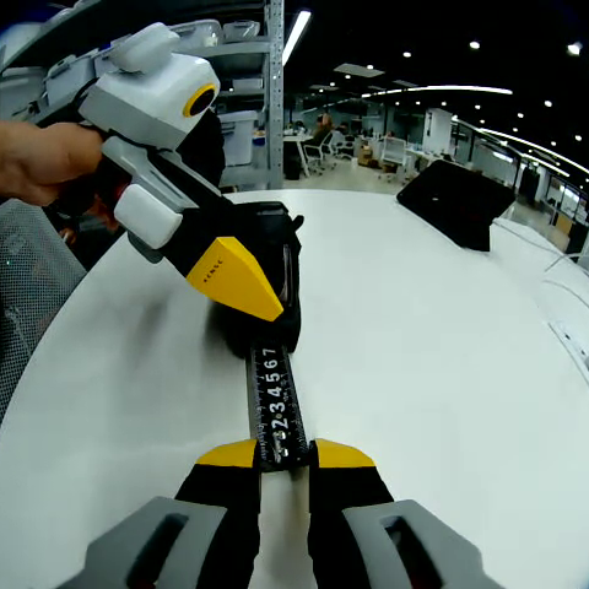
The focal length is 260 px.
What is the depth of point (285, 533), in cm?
9.0
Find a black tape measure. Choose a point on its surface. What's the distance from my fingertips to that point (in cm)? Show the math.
Where the fingertips would meet: at (294, 431), depth ≈ 12.5 cm
Black tape measure: at (276, 417), depth ≈ 11.8 cm
Ahead = object depth − fingertip depth = 11.8 − 12.5 = -0.7 cm
Right of the fingertips ≈ -0.9 cm
Down from the fingertips ≈ -1.1 cm
Straight-line distance = √(ahead² + right² + down²) = √((-0.7)² + (-0.9)² + (-1.1)²) = 1.6 cm
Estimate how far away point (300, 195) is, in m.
0.477
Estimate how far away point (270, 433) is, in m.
0.112
